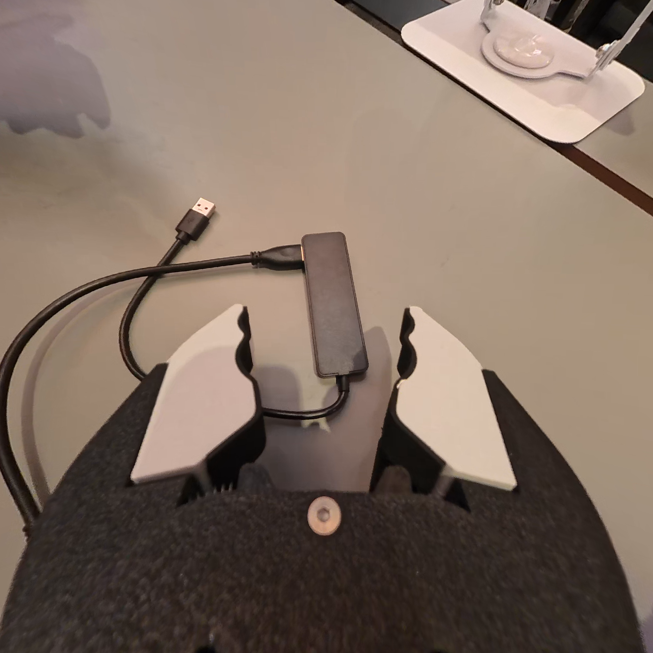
What's the difference between how far the loose USB plug seen at x=198, y=221 is and how far point x=406, y=460 is from the camera? Use millimetres.
The loose USB plug seen at x=198, y=221 is 124 mm farther back.
depth from camera for the grey worktop seen at x=459, y=247
Use millimetres.
Roughly 208 mm from the viewpoint.
What is the distance between the camera and the hub seen at x=334, y=306? Use millimetres.
Its depth is about 175 mm.
What distance is there between the loose USB plug seen at x=198, y=221 and the grey worktop seen at x=459, y=247? Use millimetres.
They're about 193 mm apart.
